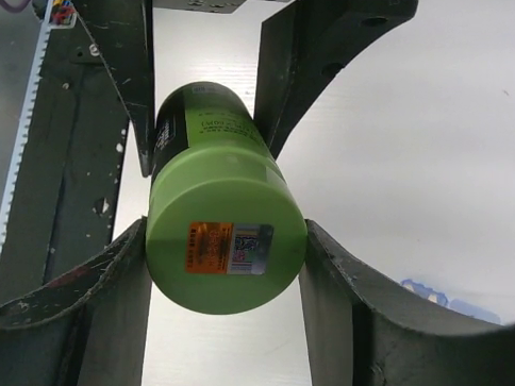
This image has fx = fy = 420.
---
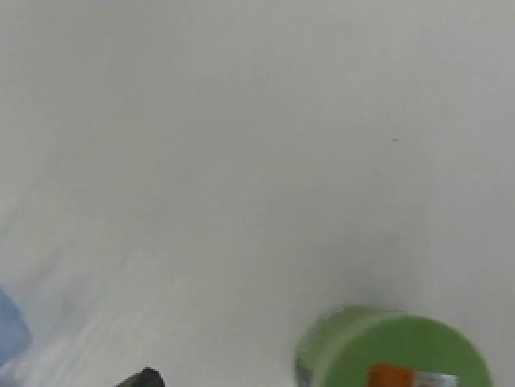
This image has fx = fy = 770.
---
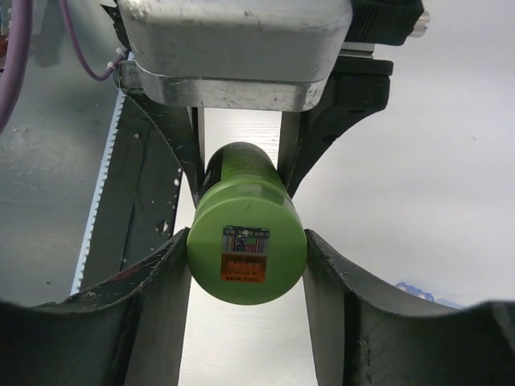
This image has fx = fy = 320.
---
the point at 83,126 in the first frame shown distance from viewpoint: 0.446 metres
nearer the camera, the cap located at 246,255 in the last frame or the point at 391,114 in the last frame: the cap located at 246,255 in the last frame
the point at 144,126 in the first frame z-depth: 0.168 metres
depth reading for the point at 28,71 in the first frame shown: 0.468 metres
